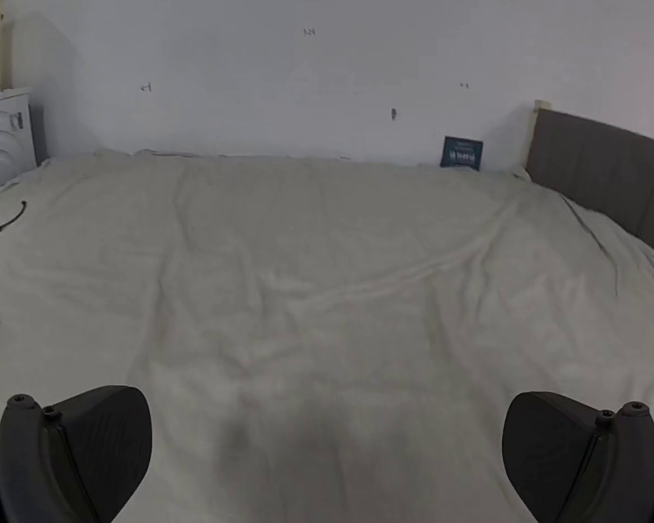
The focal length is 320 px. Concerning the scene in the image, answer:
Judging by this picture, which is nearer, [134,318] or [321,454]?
[321,454]

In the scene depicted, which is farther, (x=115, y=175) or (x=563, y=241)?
(x=115, y=175)

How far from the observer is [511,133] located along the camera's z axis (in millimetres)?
1105

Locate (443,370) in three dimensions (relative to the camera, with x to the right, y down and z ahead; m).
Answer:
(0.125, 0.120, 0.318)

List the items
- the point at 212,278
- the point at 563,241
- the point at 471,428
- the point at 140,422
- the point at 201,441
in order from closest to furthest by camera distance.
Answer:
the point at 140,422 → the point at 201,441 → the point at 471,428 → the point at 212,278 → the point at 563,241

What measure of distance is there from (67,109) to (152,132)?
49.7cm

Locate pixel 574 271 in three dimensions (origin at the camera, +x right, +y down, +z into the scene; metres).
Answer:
(0.467, 0.029, 0.481)

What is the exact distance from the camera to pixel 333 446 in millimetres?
242

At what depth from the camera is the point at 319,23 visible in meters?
0.898

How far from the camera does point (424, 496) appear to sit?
20.3 cm

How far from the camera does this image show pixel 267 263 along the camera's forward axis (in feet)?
1.492

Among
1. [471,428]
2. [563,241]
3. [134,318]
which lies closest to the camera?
[471,428]

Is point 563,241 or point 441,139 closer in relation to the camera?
point 563,241

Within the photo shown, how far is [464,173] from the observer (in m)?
1.044

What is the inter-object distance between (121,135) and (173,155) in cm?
36.1

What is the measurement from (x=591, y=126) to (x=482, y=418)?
97.5 cm

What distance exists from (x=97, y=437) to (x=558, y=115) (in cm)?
131.0

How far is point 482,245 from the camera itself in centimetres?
54.3

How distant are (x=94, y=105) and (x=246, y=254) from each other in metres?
1.201

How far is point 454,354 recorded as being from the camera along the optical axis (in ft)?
1.106

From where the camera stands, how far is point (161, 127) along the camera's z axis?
107.1 cm

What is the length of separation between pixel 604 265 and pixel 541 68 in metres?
0.981

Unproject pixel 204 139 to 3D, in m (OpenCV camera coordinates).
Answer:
(-0.478, -0.468, 1.106)
